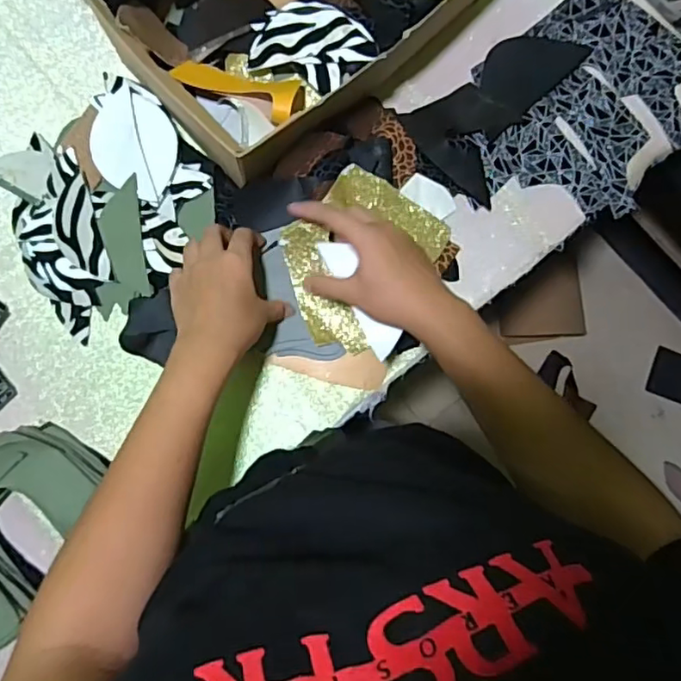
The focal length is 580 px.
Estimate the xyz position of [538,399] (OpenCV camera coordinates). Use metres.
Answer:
(0.128, 0.036, 0.386)

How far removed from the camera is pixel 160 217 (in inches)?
20.30

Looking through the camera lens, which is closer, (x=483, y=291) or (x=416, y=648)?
(x=416, y=648)

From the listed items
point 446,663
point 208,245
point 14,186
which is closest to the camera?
point 446,663

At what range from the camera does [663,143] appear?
562 millimetres

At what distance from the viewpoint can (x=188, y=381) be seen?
0.40 meters

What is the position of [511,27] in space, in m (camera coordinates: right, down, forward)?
(0.171, -0.314, 0.558)

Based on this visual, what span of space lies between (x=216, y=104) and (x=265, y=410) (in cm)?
28.5

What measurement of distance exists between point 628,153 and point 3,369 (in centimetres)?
62.7

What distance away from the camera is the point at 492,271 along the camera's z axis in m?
0.55

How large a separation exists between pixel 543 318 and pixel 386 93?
33.43 inches

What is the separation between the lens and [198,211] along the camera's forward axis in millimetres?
517

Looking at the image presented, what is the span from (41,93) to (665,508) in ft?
2.04

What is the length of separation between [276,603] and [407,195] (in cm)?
41.1

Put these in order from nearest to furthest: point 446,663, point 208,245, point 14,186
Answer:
point 446,663 → point 208,245 → point 14,186

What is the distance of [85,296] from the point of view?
0.53 metres

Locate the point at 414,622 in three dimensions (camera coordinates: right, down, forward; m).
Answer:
(0.024, 0.091, 0.200)

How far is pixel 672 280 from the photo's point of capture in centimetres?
127.3

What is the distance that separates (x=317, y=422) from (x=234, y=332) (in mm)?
148

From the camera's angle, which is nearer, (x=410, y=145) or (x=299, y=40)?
(x=299, y=40)

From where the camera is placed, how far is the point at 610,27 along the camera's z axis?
54.8cm

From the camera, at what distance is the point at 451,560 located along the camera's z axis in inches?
8.50

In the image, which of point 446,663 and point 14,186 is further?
point 14,186
